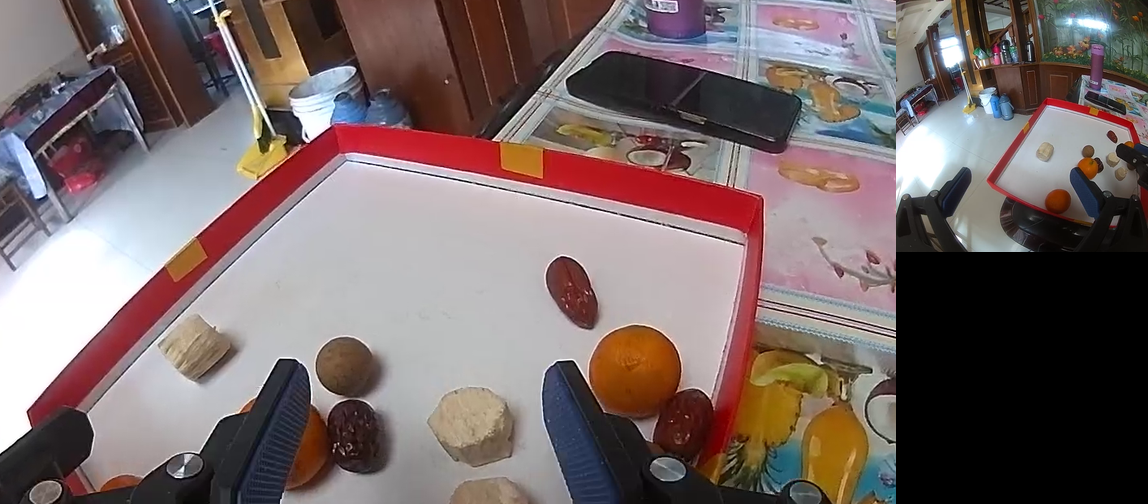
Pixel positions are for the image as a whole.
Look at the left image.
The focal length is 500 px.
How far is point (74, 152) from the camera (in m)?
3.163
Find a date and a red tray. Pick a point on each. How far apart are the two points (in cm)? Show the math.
Date: pixel (353, 436), depth ~ 15.9 cm
Red tray: pixel (740, 258), depth ~ 19.3 cm
Offset across the image ~ 17.7 cm
Depth offset = 19.3 - 15.9 = 3.4 cm
Straight-line distance = sqrt(offset across the image**2 + depth offset**2) = sqrt(17.7**2 + 3.4**2) = 18.0 cm
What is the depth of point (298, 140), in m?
2.317
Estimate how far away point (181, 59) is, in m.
3.183
